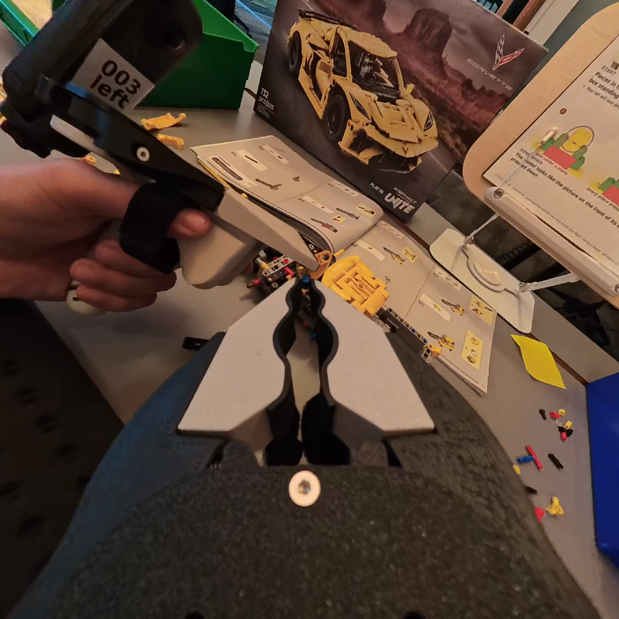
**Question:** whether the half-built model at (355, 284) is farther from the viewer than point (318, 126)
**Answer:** no

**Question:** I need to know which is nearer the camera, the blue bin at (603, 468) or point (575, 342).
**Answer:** the blue bin at (603, 468)

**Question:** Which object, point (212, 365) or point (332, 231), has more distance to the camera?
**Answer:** point (332, 231)

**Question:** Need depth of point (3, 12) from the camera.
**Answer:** approx. 31.9 cm

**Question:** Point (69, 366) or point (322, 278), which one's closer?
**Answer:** point (69, 366)

